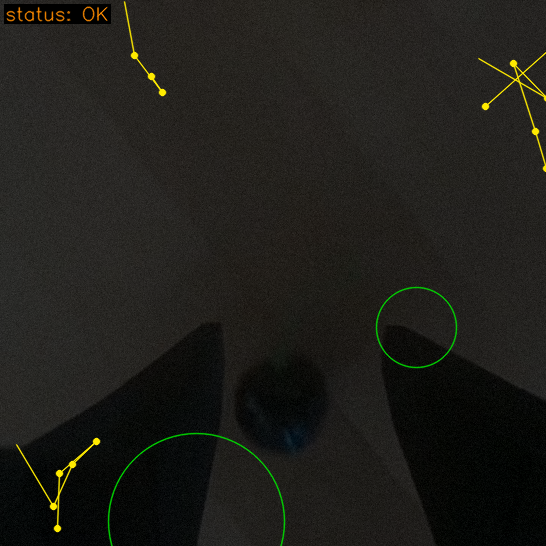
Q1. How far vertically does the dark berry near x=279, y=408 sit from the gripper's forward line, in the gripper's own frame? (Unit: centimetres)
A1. Moving 2.0 centimetres down aligns it.

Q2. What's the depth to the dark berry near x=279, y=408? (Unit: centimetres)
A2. It's about 12.2 centimetres away.

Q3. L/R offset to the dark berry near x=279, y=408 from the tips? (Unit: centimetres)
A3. It's 0.6 centimetres left.

